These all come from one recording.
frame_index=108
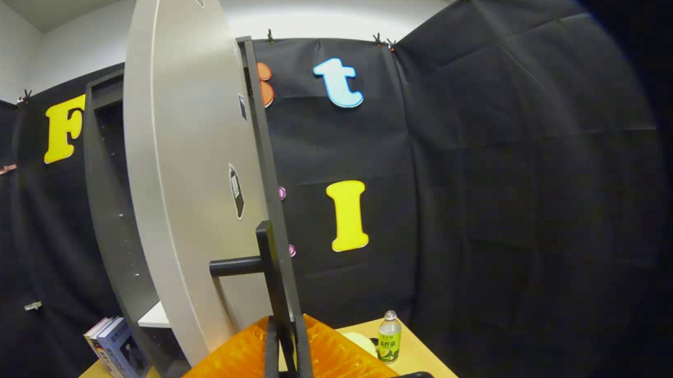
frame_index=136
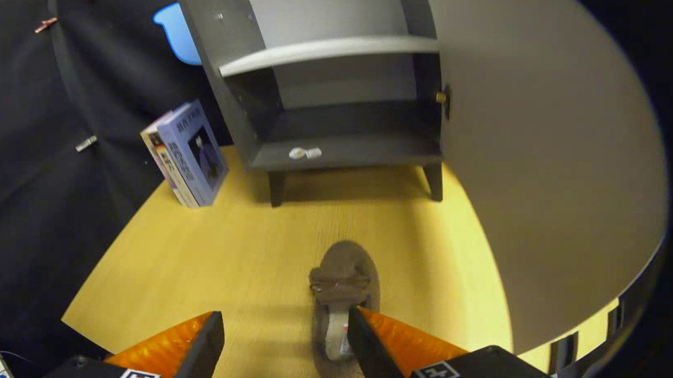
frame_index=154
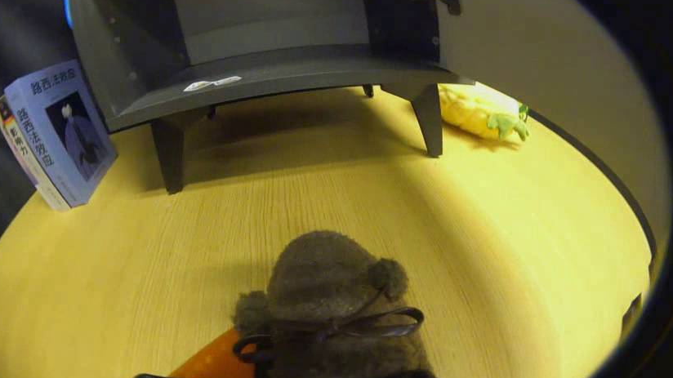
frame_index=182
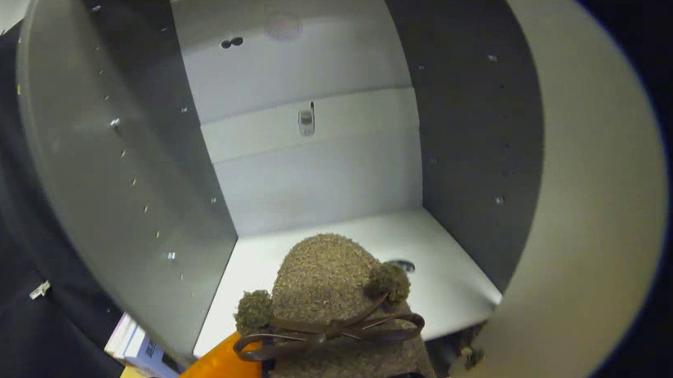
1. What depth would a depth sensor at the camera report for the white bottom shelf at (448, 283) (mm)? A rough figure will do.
282 mm.
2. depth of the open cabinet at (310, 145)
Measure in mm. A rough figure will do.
395 mm.
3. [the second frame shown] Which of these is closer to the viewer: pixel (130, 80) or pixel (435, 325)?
Pixel (435, 325).
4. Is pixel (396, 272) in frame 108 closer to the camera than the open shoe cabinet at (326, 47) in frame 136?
No.
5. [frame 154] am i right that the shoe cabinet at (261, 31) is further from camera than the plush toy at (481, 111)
Yes.
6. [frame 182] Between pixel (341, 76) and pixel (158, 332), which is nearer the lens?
Pixel (158, 332).
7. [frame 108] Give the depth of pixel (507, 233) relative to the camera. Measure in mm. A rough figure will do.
746 mm.
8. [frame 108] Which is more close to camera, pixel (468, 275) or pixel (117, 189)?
Pixel (117, 189).
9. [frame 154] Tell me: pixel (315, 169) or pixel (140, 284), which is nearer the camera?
Pixel (140, 284).
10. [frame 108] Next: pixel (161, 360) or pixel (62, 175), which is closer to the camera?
Pixel (161, 360).
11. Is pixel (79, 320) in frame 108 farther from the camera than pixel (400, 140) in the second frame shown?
Yes.
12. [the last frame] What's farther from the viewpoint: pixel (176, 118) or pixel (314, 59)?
Pixel (314, 59).
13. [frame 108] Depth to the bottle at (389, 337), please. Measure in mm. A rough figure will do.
579 mm.
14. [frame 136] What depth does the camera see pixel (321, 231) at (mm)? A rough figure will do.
473 mm.
